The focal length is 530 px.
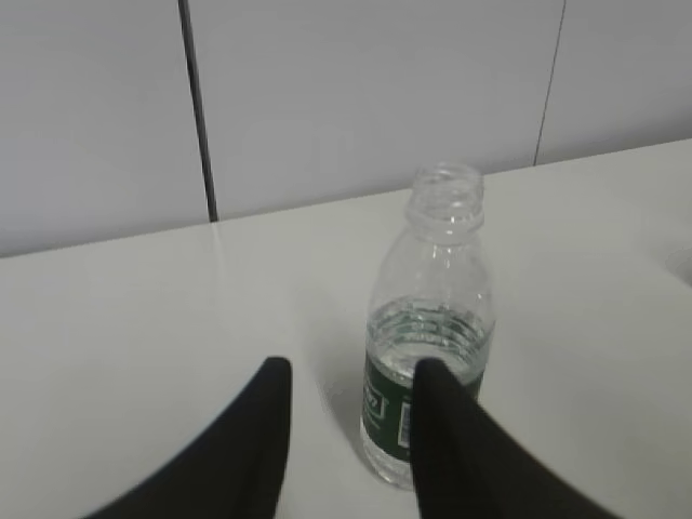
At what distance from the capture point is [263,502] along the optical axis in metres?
0.08

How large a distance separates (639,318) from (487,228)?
6.45 inches

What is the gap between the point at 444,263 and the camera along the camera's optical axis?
0.755 feet

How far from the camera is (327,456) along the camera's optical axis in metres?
0.30

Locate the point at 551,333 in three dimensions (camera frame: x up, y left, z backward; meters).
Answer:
(-0.067, -0.150, -0.390)

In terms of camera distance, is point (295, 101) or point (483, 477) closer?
point (483, 477)

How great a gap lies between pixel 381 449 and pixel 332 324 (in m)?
0.14

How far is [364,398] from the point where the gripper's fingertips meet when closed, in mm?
157

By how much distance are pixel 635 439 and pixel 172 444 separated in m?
0.27

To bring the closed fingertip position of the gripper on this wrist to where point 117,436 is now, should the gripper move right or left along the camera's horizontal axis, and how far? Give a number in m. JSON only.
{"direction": "left", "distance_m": 0.133}

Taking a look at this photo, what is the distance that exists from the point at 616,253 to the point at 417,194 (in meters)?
0.34

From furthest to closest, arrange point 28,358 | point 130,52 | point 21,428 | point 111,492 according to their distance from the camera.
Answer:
point 130,52 > point 28,358 > point 21,428 > point 111,492

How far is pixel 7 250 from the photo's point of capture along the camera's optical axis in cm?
48.8

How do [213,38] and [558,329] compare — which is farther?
[213,38]

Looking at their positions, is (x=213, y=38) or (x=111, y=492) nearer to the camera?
(x=111, y=492)

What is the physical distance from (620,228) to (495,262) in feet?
0.50

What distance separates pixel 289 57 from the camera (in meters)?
0.49

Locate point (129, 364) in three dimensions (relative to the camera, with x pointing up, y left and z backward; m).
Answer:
(-0.083, 0.145, -0.358)

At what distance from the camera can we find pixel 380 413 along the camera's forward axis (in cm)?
25.6

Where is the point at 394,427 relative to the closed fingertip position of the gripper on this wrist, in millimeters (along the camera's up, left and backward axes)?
(-56, -20, -132)

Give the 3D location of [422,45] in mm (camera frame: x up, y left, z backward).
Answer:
(197, -77, -539)

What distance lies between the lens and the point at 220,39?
1.499 feet

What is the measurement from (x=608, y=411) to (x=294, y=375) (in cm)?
19.6

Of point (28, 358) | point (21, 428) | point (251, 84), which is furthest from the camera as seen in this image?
point (251, 84)

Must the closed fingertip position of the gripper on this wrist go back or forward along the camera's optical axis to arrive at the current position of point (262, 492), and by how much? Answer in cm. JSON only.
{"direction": "back", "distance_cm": 3.9}

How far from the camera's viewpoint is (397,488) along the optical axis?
28.1 centimetres

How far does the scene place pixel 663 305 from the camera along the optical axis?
422mm
